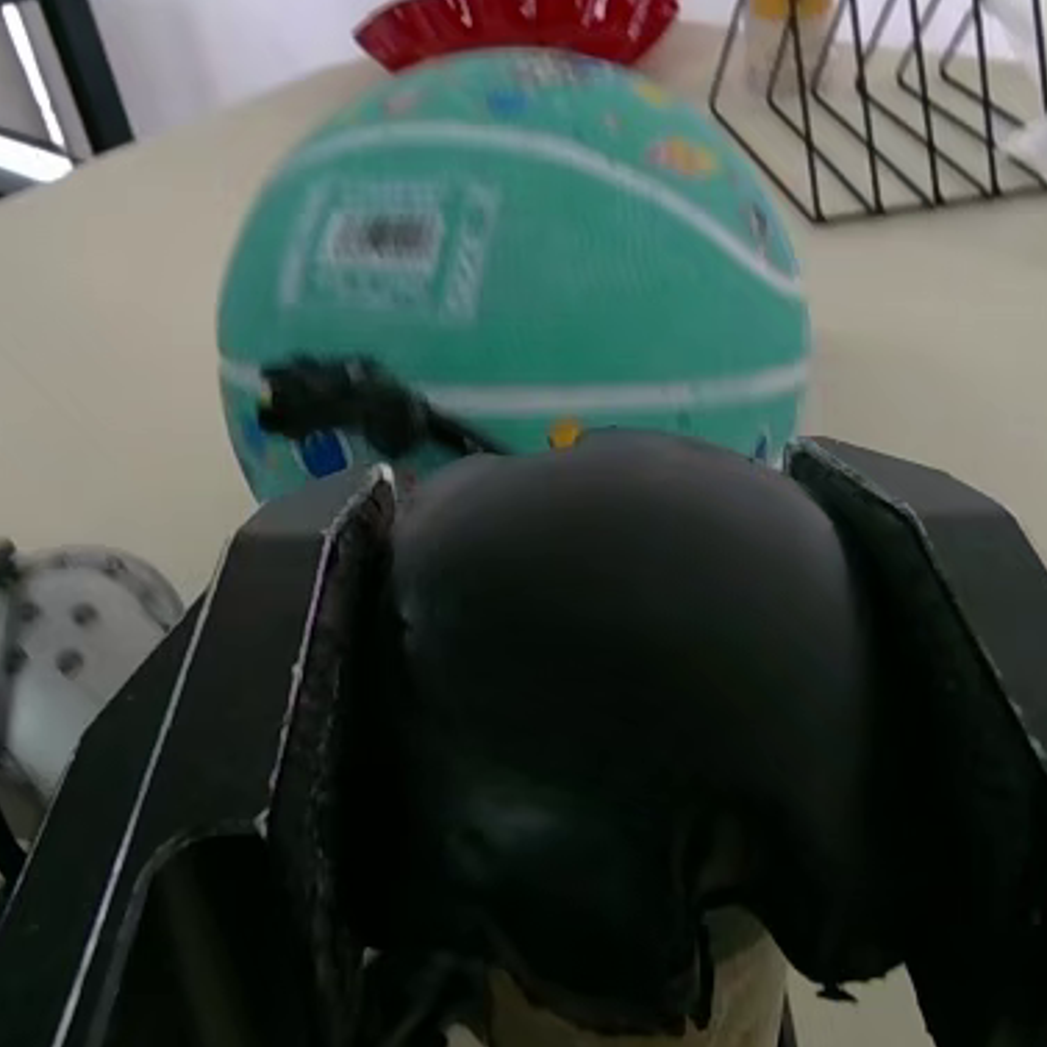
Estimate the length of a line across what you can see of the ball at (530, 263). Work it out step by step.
Actual span: about 14.9 cm
Edge pixels: (224, 286), (786, 244)
Span in pixels = sqrt((786 - 224)^2 + (286 - 244)^2) = 564 px
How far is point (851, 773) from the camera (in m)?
0.06
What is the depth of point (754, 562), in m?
0.07
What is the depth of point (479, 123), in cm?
26.6
